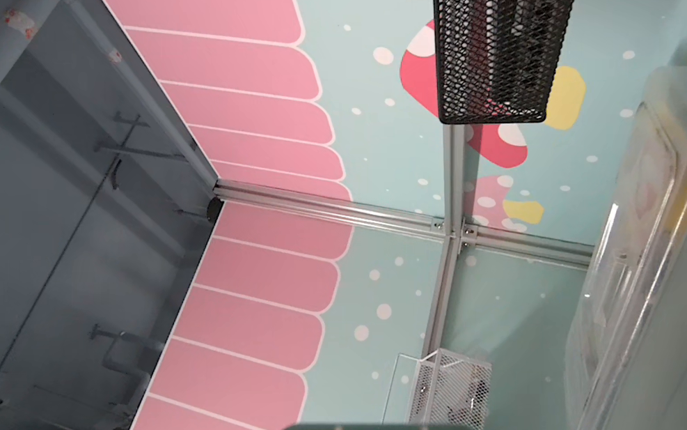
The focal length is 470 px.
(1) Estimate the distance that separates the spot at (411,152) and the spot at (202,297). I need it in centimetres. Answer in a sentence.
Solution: They're about 53.0 centimetres apart.
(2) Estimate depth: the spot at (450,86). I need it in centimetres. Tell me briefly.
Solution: Depth: 34.5 centimetres.
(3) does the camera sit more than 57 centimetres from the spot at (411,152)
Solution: yes
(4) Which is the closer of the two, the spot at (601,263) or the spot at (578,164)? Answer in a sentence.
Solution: The spot at (601,263) sits closer.
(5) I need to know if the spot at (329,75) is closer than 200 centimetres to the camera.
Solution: yes
